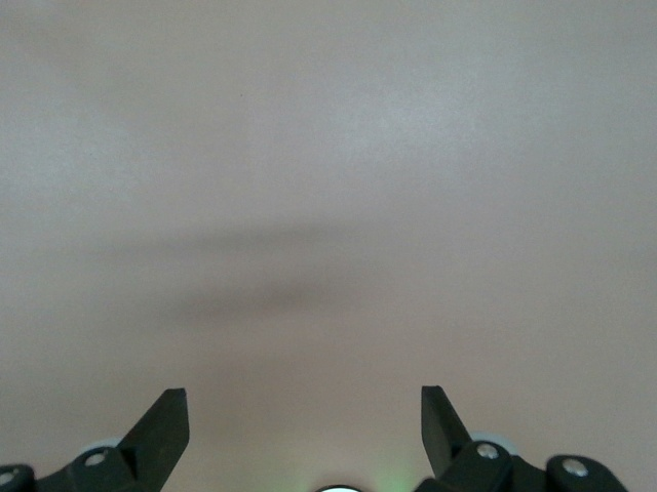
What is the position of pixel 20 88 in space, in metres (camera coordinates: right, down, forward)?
(-0.462, -0.236, 0.585)

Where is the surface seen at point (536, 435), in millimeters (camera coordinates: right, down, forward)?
(345, 315, 660)

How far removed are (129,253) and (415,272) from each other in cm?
45.1

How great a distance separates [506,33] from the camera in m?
0.54

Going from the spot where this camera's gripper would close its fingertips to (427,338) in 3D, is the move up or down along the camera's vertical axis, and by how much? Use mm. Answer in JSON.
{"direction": "down", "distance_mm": 86}

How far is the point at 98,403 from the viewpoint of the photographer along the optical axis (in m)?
0.69

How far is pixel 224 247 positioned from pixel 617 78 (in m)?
0.62

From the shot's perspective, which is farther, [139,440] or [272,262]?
[272,262]

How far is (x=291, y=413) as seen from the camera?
2.205ft

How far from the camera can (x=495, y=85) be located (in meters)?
0.56

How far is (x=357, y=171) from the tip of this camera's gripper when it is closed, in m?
0.46

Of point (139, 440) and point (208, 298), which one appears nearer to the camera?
point (139, 440)

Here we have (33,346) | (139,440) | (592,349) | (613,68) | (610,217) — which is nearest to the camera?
(139,440)

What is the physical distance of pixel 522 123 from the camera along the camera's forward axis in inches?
22.24

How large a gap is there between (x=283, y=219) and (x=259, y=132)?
13.3 centimetres

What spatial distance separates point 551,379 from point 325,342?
372 millimetres

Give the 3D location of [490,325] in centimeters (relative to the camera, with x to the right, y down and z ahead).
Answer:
(25.2, 12.3, 62.7)

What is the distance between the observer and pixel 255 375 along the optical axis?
0.66 meters

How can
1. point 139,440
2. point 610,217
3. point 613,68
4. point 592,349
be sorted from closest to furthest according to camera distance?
1. point 139,440
2. point 613,68
3. point 610,217
4. point 592,349

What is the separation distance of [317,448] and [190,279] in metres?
0.36

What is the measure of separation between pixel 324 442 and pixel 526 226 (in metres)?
0.48

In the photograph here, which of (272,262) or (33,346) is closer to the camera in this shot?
(272,262)

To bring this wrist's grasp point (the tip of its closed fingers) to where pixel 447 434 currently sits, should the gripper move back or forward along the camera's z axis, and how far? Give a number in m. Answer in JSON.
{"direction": "back", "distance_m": 0.049}

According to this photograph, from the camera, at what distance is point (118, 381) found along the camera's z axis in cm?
67.5

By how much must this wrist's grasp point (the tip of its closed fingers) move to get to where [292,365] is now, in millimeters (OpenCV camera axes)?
(-53, 135, 491)

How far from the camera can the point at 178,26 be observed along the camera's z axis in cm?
55.8

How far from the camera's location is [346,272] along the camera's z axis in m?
0.62
